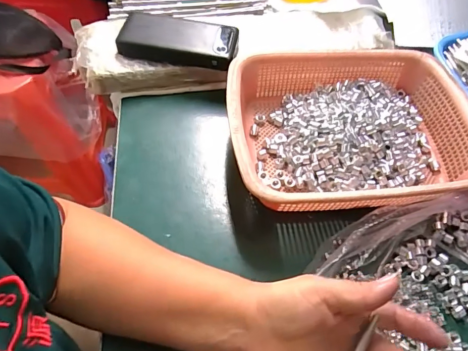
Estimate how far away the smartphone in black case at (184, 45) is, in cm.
50.8
